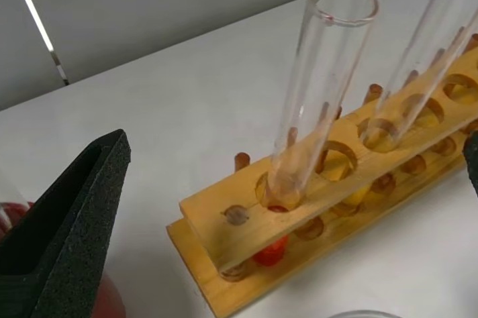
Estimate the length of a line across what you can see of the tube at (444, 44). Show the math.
Real size ≈ 1.8 cm
Edges: (417, 26), (459, 54)
Apparent size = √((459 - 417)² + (54 - 26)²) = 50 px
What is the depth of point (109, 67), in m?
0.371
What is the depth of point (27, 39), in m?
0.310
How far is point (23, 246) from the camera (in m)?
0.080
